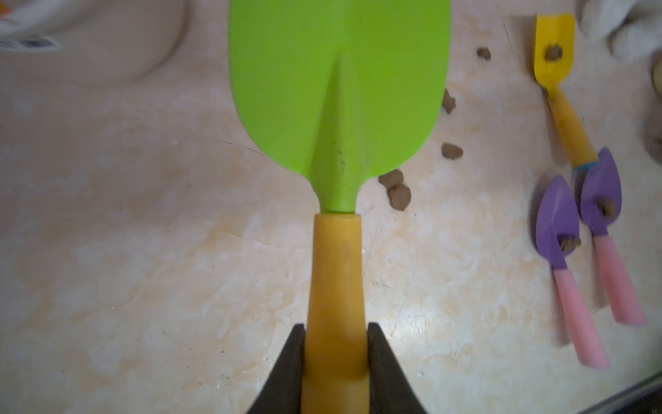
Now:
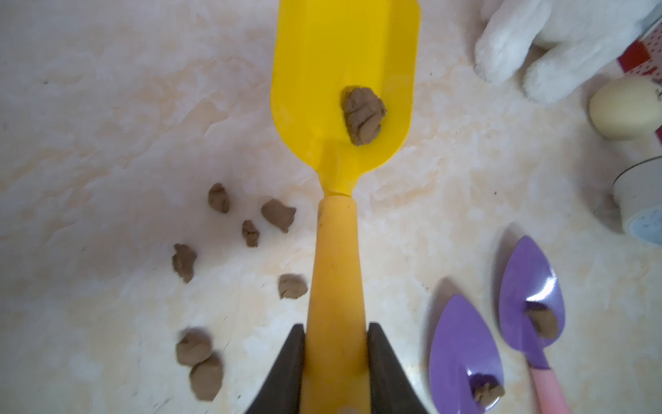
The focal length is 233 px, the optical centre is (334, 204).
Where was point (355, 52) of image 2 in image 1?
out of view
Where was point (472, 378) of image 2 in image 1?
[559, 235]
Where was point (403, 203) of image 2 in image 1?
[523, 113]
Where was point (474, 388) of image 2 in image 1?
[559, 241]
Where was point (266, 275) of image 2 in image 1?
[433, 142]
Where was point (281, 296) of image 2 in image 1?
[445, 157]
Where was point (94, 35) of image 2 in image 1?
out of view
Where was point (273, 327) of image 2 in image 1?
[437, 177]
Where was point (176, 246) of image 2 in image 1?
hidden
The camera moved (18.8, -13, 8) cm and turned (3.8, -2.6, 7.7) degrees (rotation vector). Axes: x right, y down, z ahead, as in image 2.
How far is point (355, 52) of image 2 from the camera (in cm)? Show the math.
Match in image 1: out of view, so can't triangulate
Depth by eye ≈ 12.0 cm
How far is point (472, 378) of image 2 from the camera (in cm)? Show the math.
Match in image 1: (559, 235)
Lens distortion: small, but non-square pixels can throw off triangulation
Depth by eye ≈ 20.9 cm
